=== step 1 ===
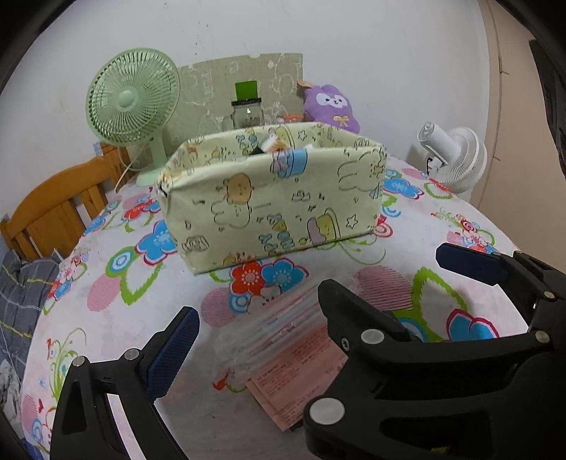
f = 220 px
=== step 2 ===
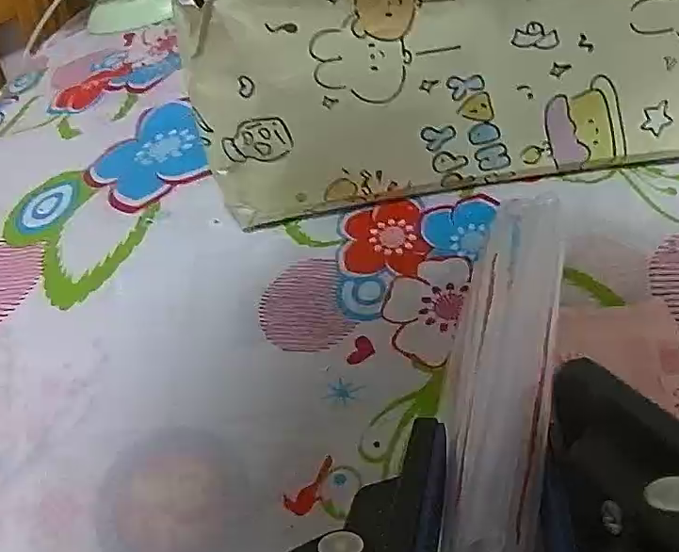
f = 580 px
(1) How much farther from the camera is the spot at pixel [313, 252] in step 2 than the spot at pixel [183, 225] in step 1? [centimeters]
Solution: 4.7 cm
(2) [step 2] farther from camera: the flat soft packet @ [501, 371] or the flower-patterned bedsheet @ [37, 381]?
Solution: the flower-patterned bedsheet
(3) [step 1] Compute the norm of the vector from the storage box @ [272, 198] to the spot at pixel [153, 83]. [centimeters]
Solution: about 37.0 cm
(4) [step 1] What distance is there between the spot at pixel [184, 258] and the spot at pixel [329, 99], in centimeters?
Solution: about 54.3 cm
